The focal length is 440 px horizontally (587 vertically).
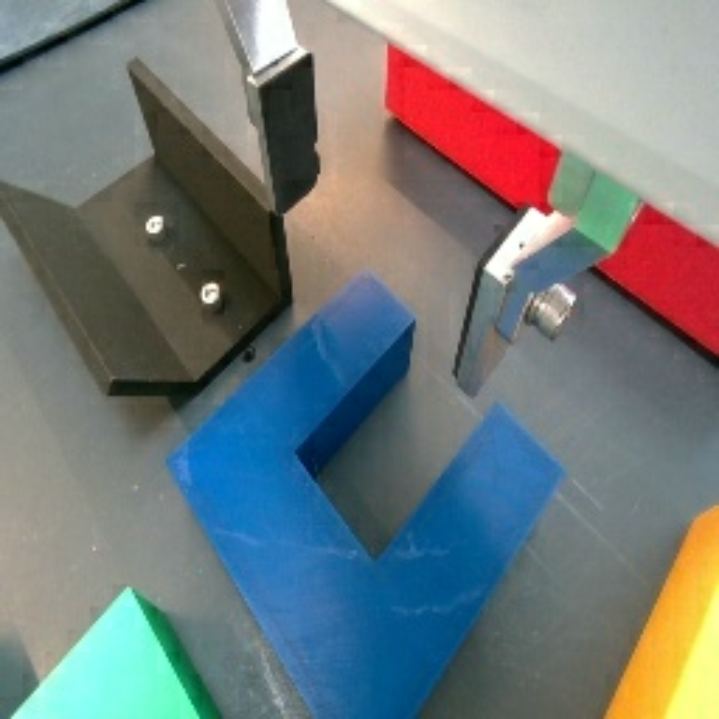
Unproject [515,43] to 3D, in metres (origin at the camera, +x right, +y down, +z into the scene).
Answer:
(0.023, -0.033, 0.061)

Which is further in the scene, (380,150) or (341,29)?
(341,29)

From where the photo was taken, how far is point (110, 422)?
19.3cm

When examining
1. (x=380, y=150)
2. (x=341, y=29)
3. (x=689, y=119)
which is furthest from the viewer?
(x=341, y=29)

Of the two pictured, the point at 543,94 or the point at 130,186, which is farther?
the point at 130,186

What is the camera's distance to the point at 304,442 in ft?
0.516

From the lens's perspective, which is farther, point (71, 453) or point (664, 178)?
point (71, 453)

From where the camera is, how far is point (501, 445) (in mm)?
155

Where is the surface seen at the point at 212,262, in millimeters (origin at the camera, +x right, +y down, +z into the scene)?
(-71, -37, 223)

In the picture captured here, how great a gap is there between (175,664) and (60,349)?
138mm

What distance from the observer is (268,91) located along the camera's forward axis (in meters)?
0.154

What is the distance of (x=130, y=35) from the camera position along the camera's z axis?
33.1 cm

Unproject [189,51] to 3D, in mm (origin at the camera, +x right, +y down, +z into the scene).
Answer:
(-119, -170, 320)

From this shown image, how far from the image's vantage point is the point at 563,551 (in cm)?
16.9

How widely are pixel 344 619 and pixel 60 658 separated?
10.6 centimetres

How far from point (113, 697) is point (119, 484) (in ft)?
0.239

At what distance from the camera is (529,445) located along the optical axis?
0.155 metres

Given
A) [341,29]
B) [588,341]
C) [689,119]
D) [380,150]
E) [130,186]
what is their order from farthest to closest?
[341,29] → [380,150] → [130,186] → [588,341] → [689,119]

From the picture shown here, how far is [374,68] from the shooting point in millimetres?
309

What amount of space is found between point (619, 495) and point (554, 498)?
0.027m

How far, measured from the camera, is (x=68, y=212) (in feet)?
0.761

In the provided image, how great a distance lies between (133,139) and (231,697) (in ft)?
0.826

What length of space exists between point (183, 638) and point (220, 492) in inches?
1.79
